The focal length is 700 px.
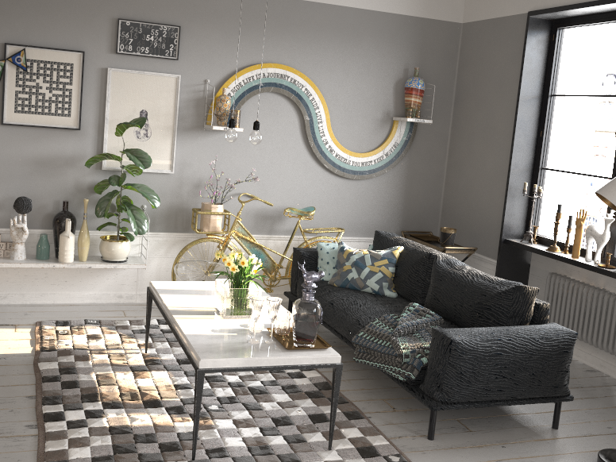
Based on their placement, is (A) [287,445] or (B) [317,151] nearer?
(A) [287,445]

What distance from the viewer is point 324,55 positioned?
6024 mm

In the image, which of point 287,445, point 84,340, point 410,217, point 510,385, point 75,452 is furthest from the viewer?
point 410,217

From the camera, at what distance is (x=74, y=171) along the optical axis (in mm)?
5431

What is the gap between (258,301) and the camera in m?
3.47

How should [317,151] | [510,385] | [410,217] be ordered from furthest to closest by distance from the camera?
[410,217], [317,151], [510,385]

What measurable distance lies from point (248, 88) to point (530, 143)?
2357 millimetres

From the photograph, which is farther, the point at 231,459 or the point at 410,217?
the point at 410,217

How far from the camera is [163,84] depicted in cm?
554

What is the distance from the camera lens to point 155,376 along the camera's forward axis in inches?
167

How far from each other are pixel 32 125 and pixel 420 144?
3406 mm

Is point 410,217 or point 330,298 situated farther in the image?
point 410,217

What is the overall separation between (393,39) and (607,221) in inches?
96.6

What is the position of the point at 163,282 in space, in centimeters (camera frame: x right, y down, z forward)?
(-93, 33, 451)

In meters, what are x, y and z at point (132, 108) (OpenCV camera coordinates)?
(-1.39, -0.98, 5.48)

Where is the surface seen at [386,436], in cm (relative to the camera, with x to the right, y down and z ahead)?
(41, 108, 379)

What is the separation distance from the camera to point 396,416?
411 cm

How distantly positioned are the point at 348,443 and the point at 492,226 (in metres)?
2.95

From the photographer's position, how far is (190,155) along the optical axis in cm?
575

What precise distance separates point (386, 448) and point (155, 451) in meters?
1.16

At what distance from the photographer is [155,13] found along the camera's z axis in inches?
214

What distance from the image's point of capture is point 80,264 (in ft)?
17.3

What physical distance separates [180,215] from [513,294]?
2.84 meters
